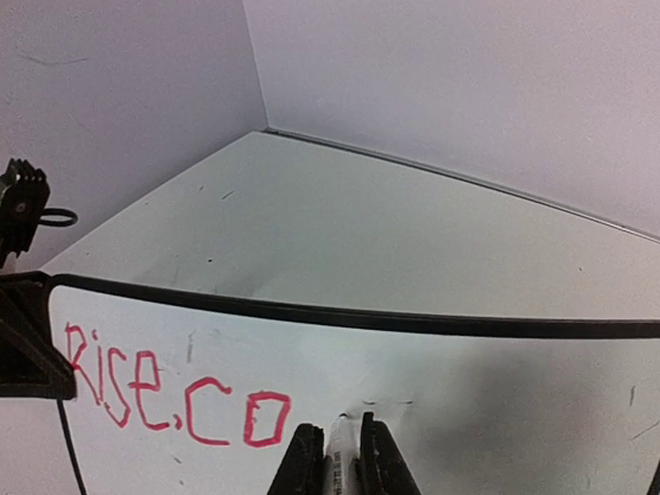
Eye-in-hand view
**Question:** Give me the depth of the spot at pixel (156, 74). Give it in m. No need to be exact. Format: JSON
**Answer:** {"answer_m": 0.60}

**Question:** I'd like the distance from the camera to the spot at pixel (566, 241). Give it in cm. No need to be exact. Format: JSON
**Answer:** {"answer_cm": 42}

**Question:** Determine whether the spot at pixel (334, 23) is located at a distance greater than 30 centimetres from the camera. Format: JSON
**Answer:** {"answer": true}

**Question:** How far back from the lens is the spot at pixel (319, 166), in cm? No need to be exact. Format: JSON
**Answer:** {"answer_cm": 63}

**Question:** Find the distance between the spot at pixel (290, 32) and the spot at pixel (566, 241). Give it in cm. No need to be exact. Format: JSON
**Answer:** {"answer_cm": 55}

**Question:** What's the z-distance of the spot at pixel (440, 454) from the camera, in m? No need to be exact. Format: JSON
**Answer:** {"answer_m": 0.13}

